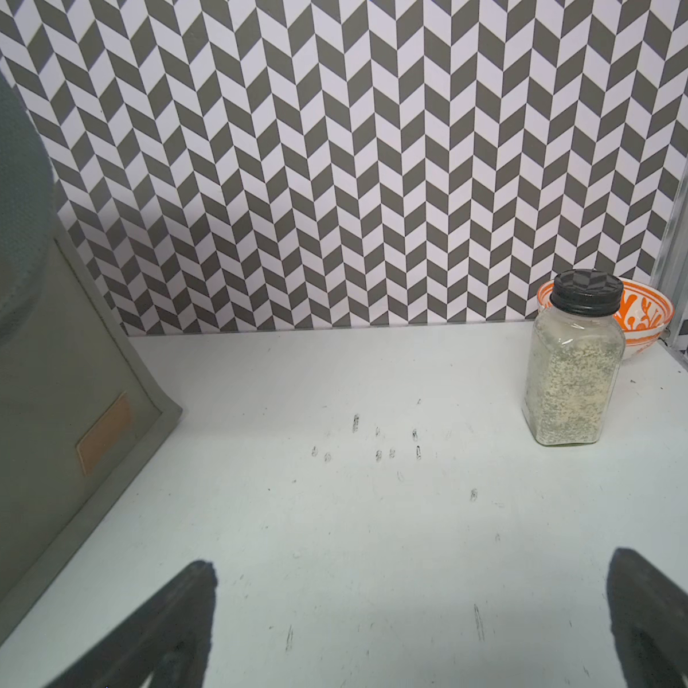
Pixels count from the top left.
Whether the spice jar is to the gripper's right.

yes

Going 7 centimeters along the direction the fingers point: short of the spice jar still?

yes

